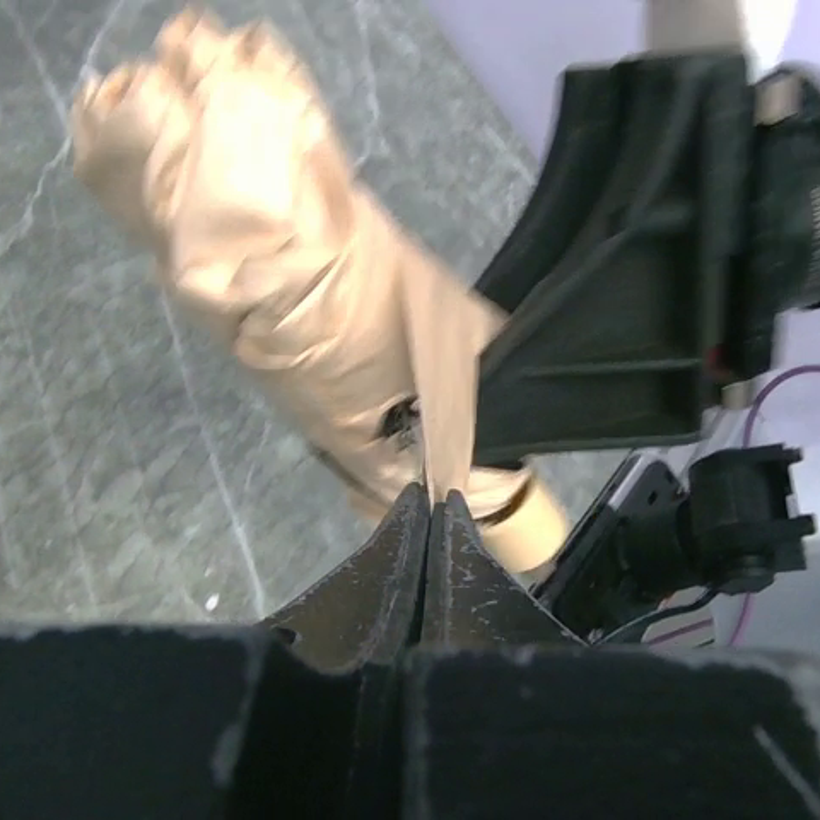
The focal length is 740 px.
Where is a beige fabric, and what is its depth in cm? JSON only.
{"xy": [210, 161], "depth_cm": 14.6}
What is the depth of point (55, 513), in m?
0.348
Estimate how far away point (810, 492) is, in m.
0.452
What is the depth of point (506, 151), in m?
0.694
